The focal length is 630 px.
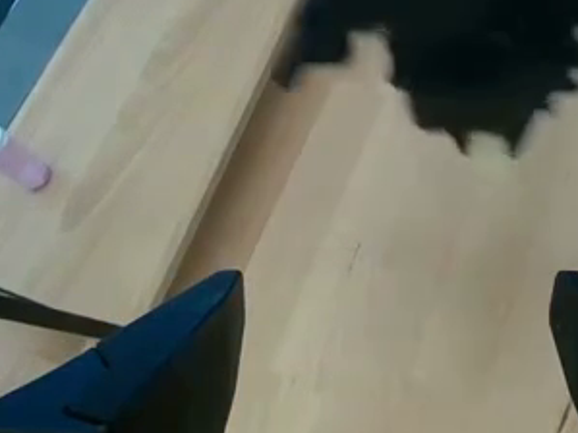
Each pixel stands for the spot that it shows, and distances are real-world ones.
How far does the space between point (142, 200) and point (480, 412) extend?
11.02 inches

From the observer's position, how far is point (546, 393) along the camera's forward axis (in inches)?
15.23

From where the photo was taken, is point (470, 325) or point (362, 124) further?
point (362, 124)

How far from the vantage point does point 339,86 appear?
522 mm

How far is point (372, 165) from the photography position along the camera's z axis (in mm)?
485

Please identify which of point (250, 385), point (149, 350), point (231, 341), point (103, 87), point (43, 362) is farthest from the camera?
point (103, 87)

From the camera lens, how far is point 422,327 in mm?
424

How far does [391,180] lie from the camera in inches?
18.70

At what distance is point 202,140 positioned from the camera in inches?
18.94

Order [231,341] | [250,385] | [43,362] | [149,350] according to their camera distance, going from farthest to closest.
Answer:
[43,362], [250,385], [231,341], [149,350]

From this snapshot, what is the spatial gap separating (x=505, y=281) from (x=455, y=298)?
3.7cm

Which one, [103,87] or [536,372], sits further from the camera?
[103,87]

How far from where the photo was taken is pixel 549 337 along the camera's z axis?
1.310 feet

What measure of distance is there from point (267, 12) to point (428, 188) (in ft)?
0.649

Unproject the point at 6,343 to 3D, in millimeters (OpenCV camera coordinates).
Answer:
(-218, 98, 507)

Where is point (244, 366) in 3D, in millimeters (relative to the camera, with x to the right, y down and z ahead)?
(-30, 105, 448)

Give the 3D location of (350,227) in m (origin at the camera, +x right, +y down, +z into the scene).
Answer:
(0.047, 0.008, 0.468)

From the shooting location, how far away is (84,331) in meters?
0.377

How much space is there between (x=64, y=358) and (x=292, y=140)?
0.243 m

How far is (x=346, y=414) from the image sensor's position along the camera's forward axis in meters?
0.416

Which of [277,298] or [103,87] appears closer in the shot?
[277,298]

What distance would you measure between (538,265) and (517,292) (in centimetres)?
2.5

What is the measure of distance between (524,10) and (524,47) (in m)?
0.013
